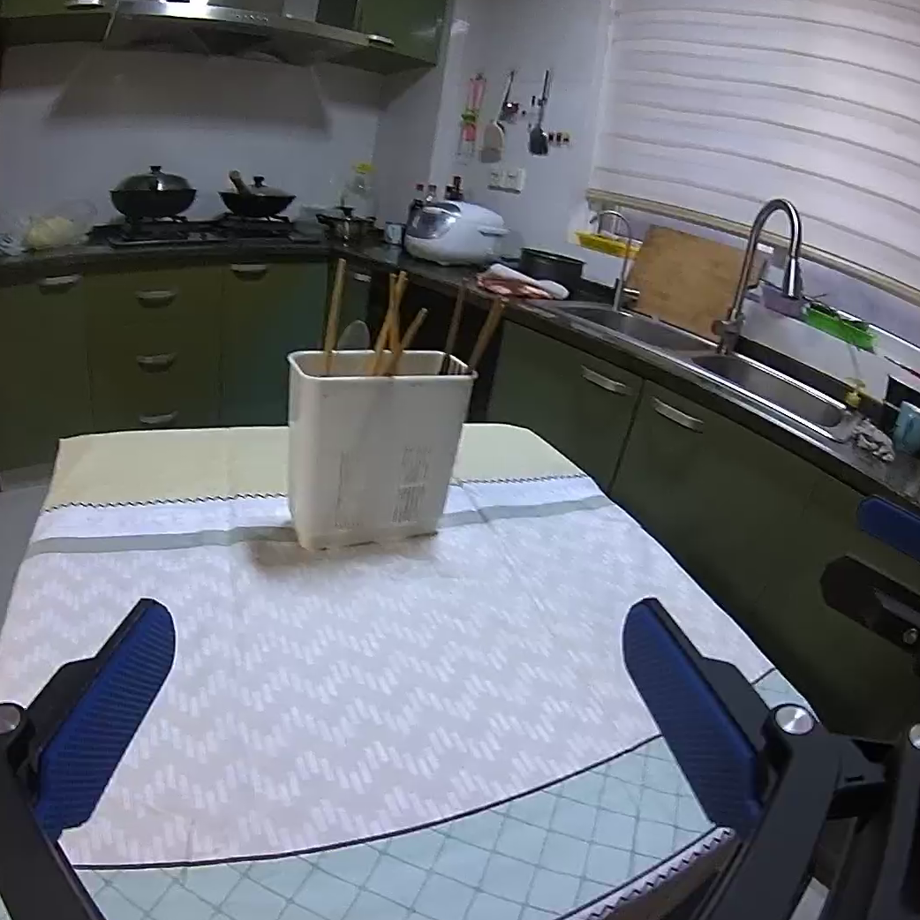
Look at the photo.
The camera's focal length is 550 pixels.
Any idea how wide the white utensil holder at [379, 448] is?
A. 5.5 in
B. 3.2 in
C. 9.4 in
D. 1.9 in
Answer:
A
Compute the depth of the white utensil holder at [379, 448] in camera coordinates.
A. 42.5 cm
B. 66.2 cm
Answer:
A
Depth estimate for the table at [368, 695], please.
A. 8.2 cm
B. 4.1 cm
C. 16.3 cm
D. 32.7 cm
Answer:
D
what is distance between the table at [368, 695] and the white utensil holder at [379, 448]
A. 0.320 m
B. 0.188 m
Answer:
B
